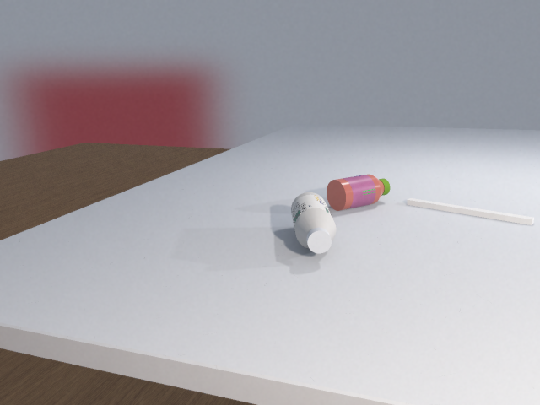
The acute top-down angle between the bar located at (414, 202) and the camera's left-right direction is 38°.
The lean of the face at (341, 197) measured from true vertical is 0°.
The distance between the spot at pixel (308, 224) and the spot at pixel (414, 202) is 12.0 inches.
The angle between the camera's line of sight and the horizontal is 15°.
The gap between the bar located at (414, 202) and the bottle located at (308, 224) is 7.6 inches.
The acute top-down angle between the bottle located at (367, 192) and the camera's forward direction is 59°.
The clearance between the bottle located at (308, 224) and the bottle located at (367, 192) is 2.9 inches.
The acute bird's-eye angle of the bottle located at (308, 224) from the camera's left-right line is 89°.
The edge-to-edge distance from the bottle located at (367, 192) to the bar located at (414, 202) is 1.3 inches.
